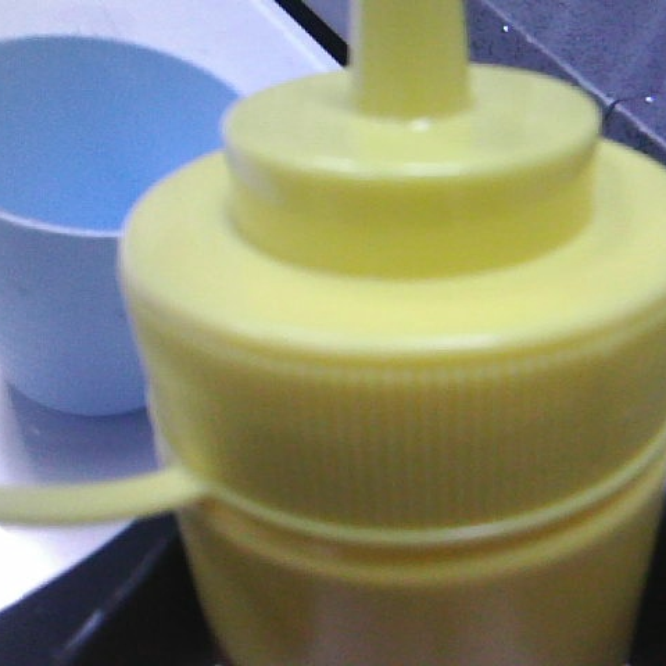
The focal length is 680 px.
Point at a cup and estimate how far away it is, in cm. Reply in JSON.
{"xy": [90, 118], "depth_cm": 18.4}
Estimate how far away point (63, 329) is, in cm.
16.0
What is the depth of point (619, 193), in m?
0.074
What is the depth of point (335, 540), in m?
0.060
